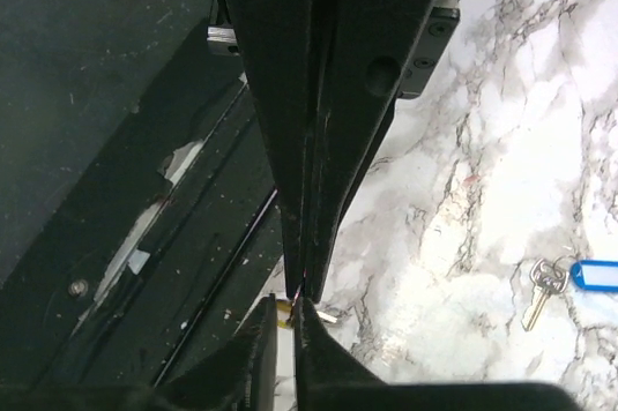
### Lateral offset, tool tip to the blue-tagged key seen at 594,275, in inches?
right 8.2

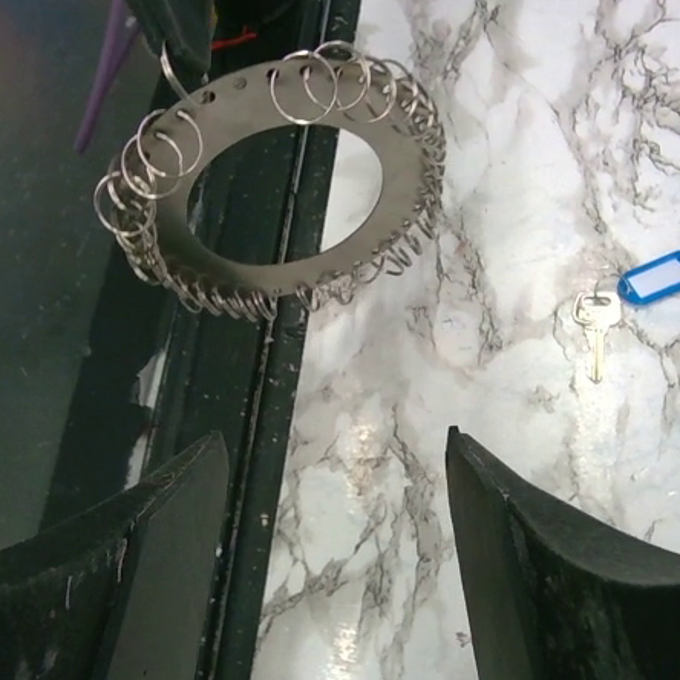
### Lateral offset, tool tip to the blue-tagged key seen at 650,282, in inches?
right 6.6

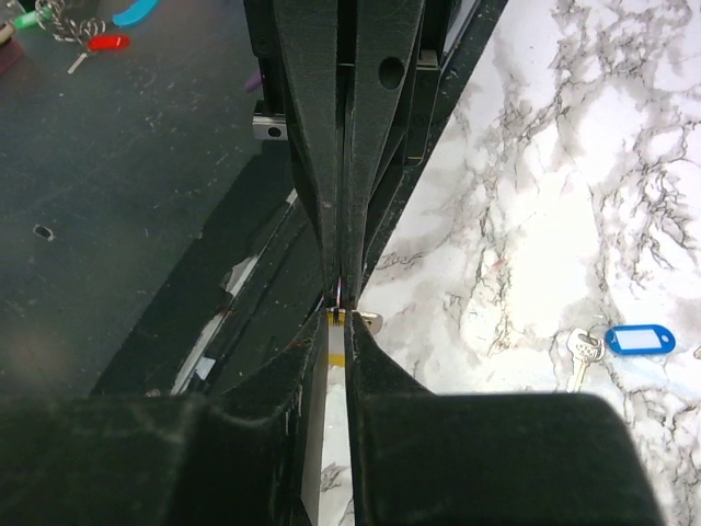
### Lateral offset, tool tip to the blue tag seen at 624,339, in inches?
right 8.1

